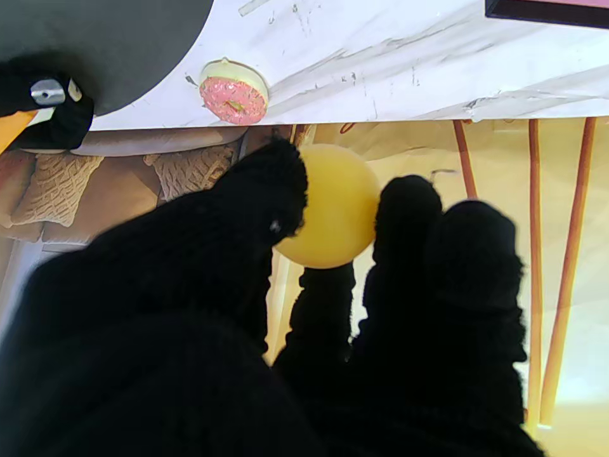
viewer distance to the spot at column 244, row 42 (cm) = 35.5
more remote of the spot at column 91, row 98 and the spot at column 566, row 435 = spot at column 566, row 435
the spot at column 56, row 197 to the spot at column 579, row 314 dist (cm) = 98.5
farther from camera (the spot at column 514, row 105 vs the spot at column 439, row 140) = spot at column 439, row 140
